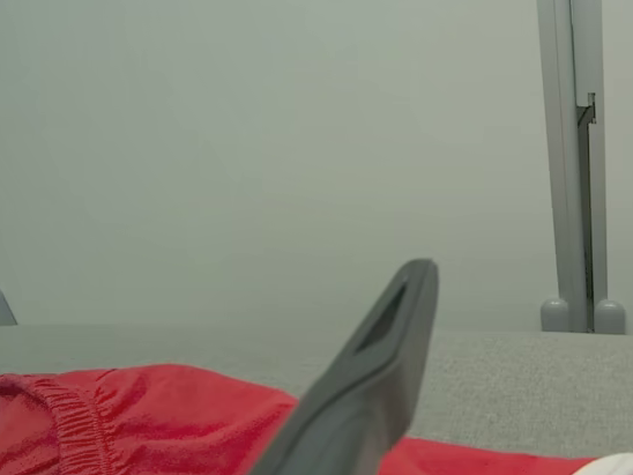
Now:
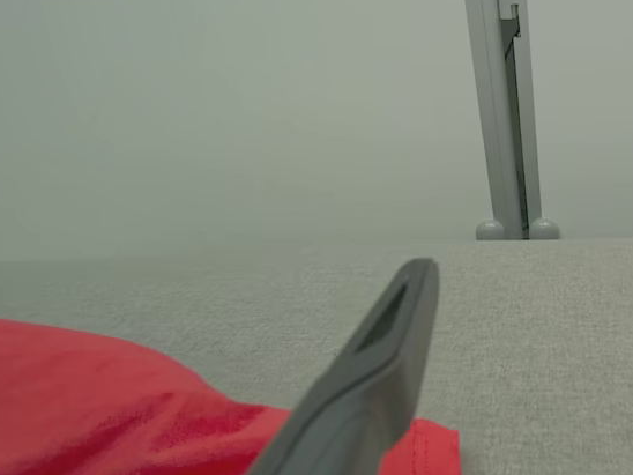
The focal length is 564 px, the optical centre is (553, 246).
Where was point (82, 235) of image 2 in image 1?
[165, 288]
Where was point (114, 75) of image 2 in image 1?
[211, 144]
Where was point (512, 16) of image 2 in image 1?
[588, 104]
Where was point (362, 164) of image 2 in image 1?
[434, 236]
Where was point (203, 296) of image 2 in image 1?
[286, 381]
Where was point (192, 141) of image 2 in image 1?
[276, 207]
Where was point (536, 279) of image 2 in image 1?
[616, 384]
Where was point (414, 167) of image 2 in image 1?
[484, 241]
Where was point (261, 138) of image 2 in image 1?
[341, 207]
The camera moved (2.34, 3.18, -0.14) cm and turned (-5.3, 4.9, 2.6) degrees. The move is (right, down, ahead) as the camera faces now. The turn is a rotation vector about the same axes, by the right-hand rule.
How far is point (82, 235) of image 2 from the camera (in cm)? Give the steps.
Same point in image 1: (165, 288)
Lens distortion: too large to triangulate
Estimated depth ≈ 79.2 cm
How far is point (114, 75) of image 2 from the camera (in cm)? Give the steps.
Same point in image 1: (211, 144)
Lens distortion: too large to triangulate
Estimated depth ≈ 67.6 cm
